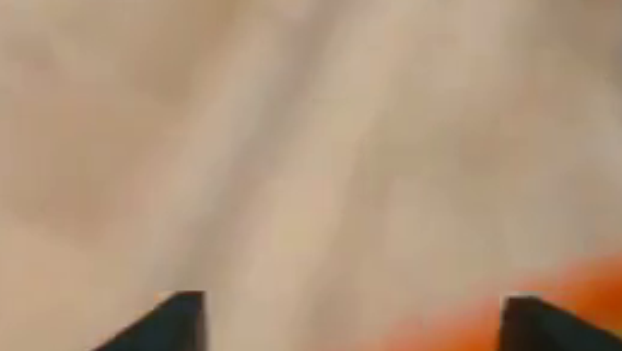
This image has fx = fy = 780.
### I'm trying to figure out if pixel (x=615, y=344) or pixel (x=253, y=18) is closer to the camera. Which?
pixel (x=615, y=344)

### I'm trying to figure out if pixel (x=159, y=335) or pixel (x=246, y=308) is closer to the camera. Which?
pixel (x=159, y=335)

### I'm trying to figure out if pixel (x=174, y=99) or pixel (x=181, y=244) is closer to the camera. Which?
pixel (x=181, y=244)

